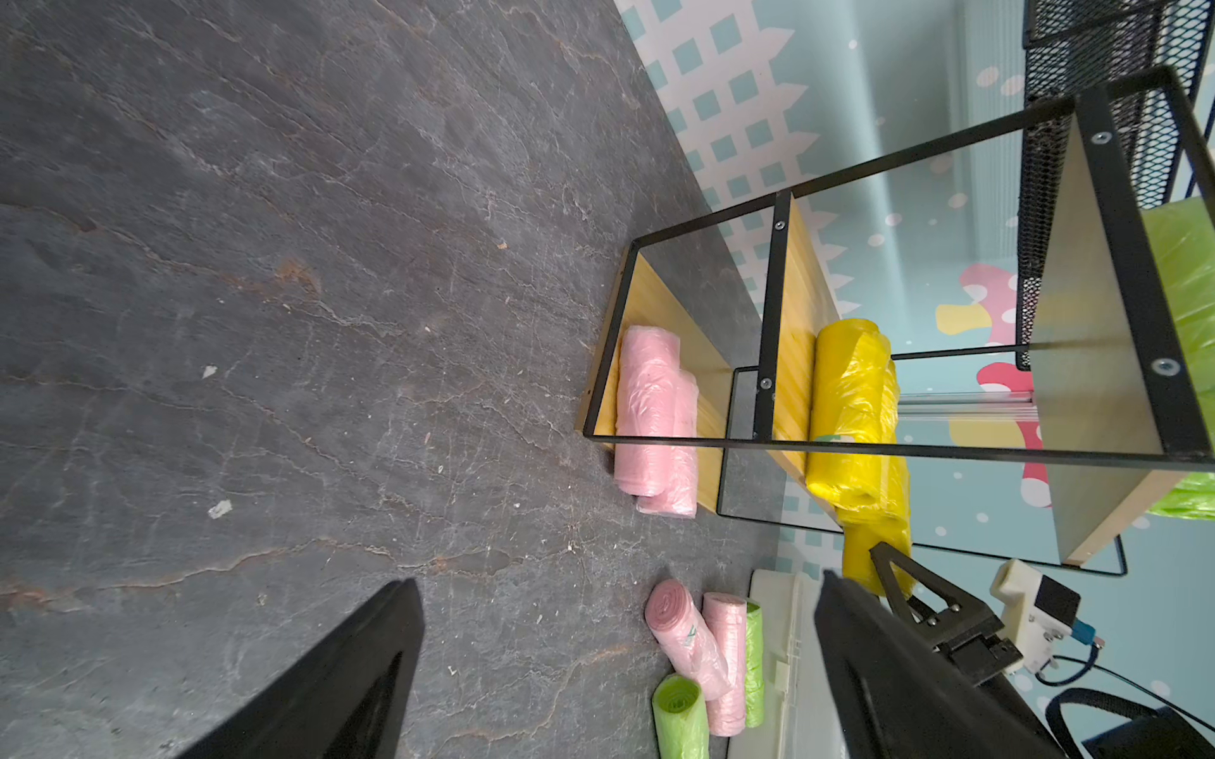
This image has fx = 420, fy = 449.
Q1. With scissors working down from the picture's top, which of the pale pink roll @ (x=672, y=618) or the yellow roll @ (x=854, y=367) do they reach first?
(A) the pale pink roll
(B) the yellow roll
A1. B

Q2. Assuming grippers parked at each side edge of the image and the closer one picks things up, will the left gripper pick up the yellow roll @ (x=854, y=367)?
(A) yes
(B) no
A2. B

